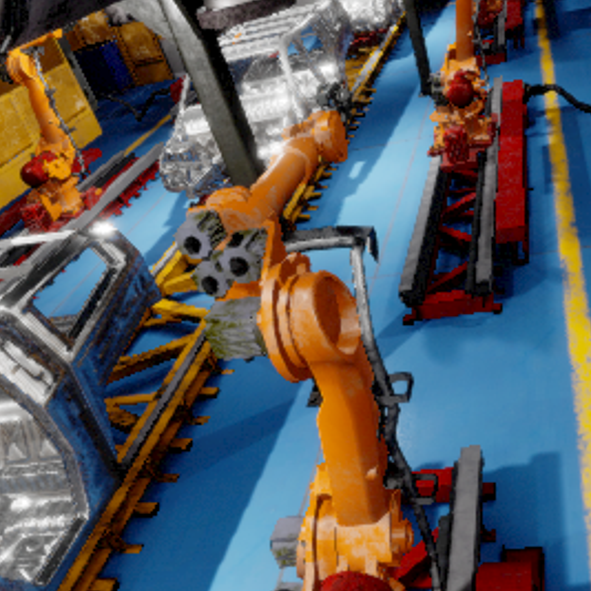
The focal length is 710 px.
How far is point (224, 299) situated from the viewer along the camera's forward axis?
8.78 ft

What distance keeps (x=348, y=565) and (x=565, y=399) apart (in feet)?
8.74

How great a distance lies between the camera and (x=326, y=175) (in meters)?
10.2

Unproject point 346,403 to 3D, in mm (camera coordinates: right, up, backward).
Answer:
(194, -383, -2463)

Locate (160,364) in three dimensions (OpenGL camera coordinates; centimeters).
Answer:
(-122, -69, -723)

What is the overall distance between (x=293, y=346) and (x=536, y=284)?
14.7 ft

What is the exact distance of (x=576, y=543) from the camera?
382cm

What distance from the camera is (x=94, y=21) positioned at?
1964cm

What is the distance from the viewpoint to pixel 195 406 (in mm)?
6395

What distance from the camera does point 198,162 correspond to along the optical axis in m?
9.15

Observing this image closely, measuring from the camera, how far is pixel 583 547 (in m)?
3.78

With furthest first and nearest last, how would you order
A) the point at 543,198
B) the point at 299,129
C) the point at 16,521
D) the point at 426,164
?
1. the point at 426,164
2. the point at 543,198
3. the point at 16,521
4. the point at 299,129

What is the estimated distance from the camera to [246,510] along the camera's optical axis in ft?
16.6

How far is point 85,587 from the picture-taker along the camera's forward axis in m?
4.87

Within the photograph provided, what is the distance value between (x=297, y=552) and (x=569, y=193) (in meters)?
5.91

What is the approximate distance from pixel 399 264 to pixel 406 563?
3942mm

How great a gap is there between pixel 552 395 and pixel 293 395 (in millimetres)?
2184

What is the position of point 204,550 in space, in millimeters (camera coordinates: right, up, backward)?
(-560, -1717, -4879)

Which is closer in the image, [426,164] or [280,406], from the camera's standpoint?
[280,406]

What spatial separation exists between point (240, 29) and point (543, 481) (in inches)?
356

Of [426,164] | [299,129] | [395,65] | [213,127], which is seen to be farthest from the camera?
[395,65]

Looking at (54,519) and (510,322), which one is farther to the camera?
(510,322)

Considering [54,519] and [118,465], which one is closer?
[54,519]
